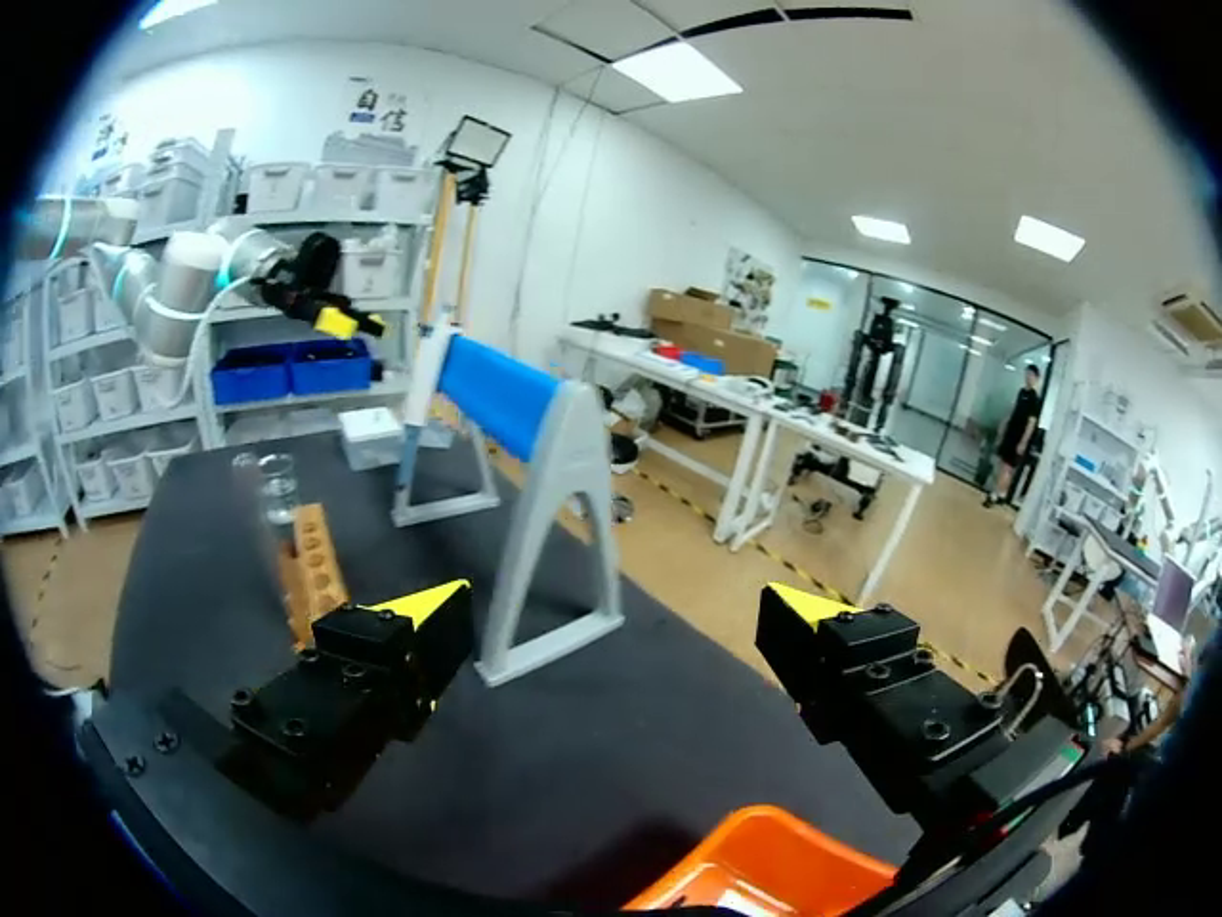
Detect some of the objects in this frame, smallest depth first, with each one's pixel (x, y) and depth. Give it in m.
gray stand with blue roll: [554, 426]; 0.263 m
white storage bin: [373, 438]; 0.600 m
white storage bin: [335, 186]; 1.171 m
blue storage bin: [316, 365]; 1.385 m
white storage bin: [400, 193]; 1.388 m
white storage bin: [365, 272]; 1.407 m
cardboard box: [663, 304]; 3.219 m
cardboard box: [739, 352]; 3.236 m

